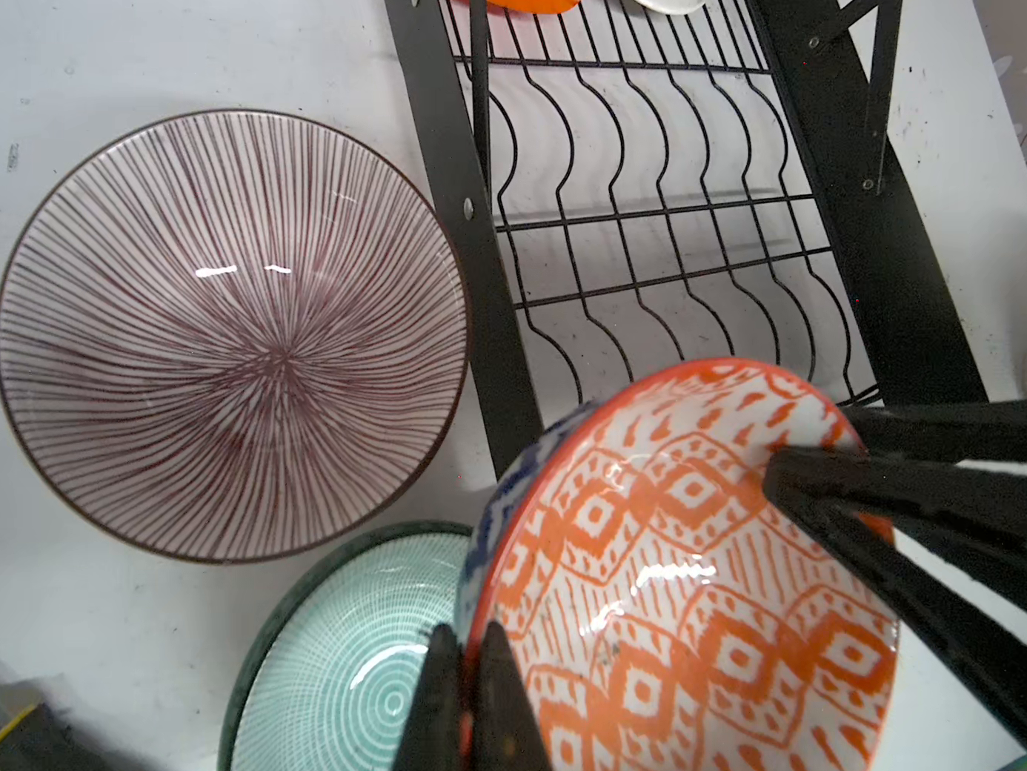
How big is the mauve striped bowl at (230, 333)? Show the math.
Real size ≈ 11.4 cm
Edges: (142, 128), (319, 543)
Size in the image = √((319 - 142)² + (543 - 128)²) = 451 px
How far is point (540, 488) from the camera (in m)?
0.088
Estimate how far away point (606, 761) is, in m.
0.132
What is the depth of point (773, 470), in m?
0.129
